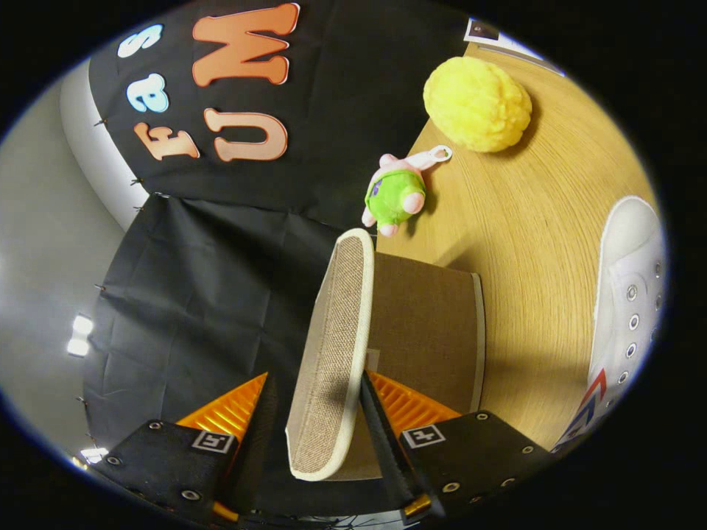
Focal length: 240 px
Question: So how far away from us is the spot at pixel (x=214, y=198) in this picture (centimetres)?
Answer: 112.7 centimetres

Question: Find the distance between the spot at pixel (x=147, y=270) and the camera. I need it in centimetres.
Answer: 88.2 centimetres

Question: depth of the spot at pixel (x=393, y=187)
I need it in centimetres.
Answer: 42.0 centimetres

Question: How far does the spot at pixel (x=201, y=244) lie from the point of view of this shot (centimetres)?
Answer: 98.9 centimetres

